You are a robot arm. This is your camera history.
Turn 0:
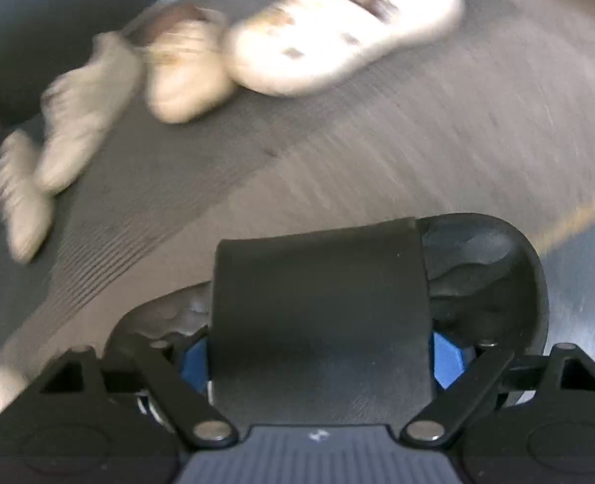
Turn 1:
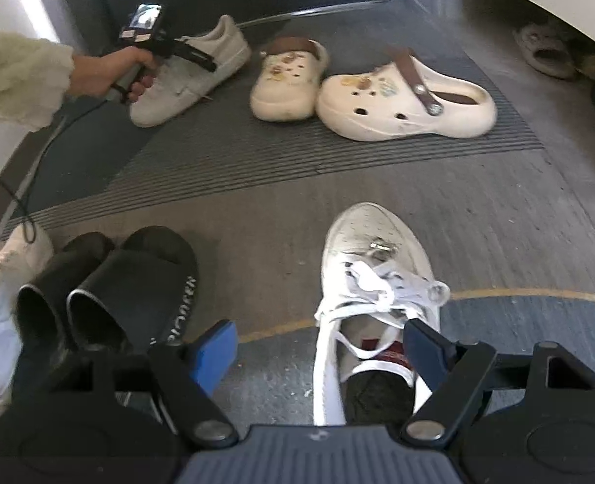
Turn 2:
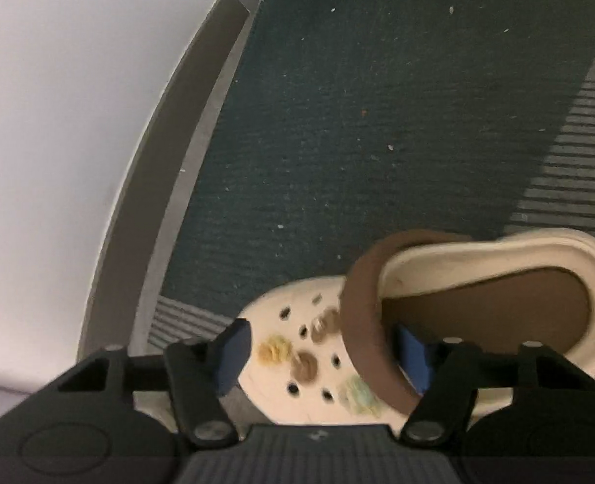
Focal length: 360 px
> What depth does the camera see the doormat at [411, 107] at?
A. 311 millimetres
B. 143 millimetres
A
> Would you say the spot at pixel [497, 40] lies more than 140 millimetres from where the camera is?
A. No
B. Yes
B
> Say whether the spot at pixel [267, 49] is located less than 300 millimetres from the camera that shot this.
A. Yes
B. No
B
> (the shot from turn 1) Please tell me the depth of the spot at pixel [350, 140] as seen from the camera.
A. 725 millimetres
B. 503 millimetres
B
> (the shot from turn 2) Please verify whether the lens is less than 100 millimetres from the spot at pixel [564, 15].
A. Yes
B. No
B
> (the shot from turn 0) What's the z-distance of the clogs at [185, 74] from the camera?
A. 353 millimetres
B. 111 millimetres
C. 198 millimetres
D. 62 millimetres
A
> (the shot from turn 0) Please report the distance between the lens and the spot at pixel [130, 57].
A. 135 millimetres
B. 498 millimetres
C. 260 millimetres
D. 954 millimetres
B
